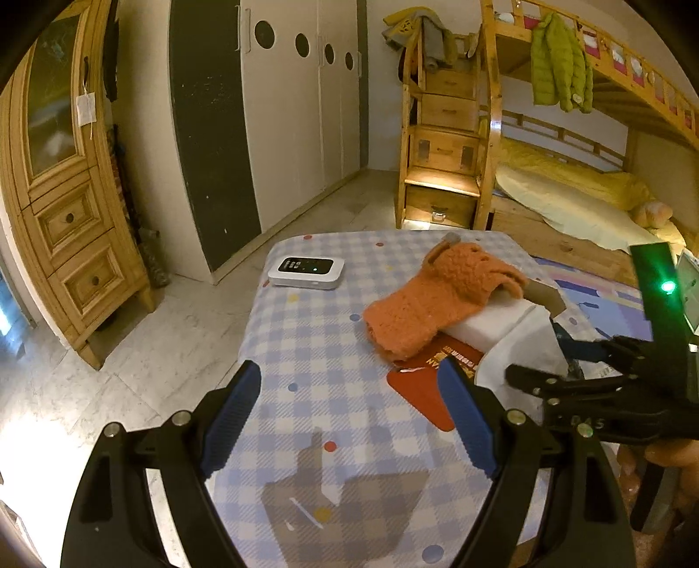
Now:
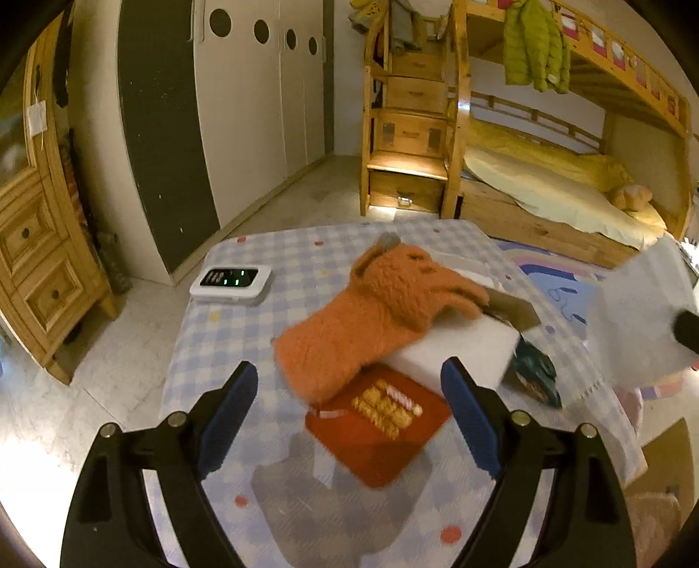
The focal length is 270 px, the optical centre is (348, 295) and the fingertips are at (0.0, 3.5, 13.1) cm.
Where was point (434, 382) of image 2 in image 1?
[489, 346]
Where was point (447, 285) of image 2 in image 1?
[501, 269]
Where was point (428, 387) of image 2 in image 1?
[483, 351]
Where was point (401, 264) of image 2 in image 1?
[466, 254]
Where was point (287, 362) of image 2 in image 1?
[379, 327]
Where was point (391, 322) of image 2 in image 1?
[457, 298]
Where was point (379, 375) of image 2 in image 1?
[445, 343]
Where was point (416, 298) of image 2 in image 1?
[480, 277]
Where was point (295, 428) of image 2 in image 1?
[378, 384]
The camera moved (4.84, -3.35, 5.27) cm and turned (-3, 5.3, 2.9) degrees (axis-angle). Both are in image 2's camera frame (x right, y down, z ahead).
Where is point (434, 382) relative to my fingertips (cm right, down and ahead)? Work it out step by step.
Match in image 1: (489, 346)
Lens distortion: large, but it has little effect on this depth
Without the rotation = (489, 346) rotated by (3, -5.3, -2.9) degrees = (460, 323)
Disparity in y = 323 - 382 = -59 px
Pixels from centre = 323 - 295 = 28 px
Depth = (focal length * move down - pixels from centre * move ahead) / disparity = (270 * (-3.35) - 28 * 5.27) / (-59) = (-904.5 - 147.56) / (-59) = -1052.06 / (-59) = 17.8 cm
Right of the camera ~ 6.2 cm
Down from the camera ~ 6.2 cm
From the fingertips = (right, down, depth) - fingertips = (6.2, 6.2, 17.8) - (0.0, 3.5, 13.1) = (6.2, 2.7, 4.7) cm
If I closed now, would that point be between the fingertips? no
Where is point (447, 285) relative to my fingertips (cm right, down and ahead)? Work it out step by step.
Match in image 1: (501, 269)
Lens distortion: too large to triangulate
Depth by eye ~ 17.0 cm
Right of the camera ~ 6.6 cm
Down from the camera ~ -0.6 cm
From the fingertips = (right, down, depth) - fingertips = (6.6, -0.6, 17.0) - (0.0, 3.5, 13.1) = (6.6, -4.1, 3.9) cm
If I closed now, would that point be between the fingertips? no
